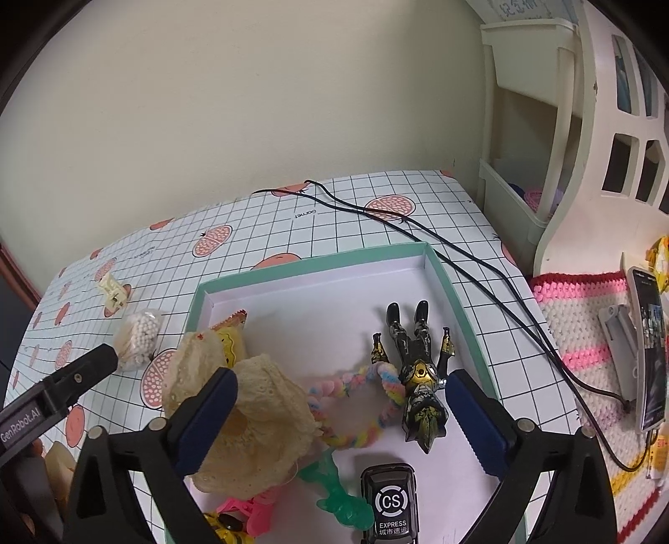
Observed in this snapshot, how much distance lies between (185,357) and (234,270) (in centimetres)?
18.3

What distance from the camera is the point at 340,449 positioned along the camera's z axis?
140 mm

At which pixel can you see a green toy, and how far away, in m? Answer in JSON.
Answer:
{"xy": [341, 493], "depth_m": 0.120}

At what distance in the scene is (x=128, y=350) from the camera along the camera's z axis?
205 millimetres

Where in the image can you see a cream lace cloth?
(259, 423)

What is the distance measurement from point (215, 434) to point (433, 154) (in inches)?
19.76

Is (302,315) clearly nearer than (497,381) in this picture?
No

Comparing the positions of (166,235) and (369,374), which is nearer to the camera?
(369,374)

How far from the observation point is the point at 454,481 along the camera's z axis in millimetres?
123

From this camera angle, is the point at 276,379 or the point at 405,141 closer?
the point at 276,379

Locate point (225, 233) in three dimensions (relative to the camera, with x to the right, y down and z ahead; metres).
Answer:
(-0.171, -0.093, 0.351)

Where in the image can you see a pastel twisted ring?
[359, 401]

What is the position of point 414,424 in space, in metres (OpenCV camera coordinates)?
(0.043, 0.074, 0.130)

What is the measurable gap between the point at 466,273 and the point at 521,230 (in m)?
0.179

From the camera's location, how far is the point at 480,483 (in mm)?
117

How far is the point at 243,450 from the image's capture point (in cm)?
11.9

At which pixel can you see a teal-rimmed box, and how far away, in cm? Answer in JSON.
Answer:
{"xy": [438, 268], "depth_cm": 21.1}

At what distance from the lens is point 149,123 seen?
31.5cm

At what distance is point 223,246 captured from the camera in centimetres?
33.0

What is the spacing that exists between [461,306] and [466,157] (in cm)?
38.2

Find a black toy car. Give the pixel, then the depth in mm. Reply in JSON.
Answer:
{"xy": [388, 502], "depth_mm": 103}

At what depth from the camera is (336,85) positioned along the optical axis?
0.317 metres
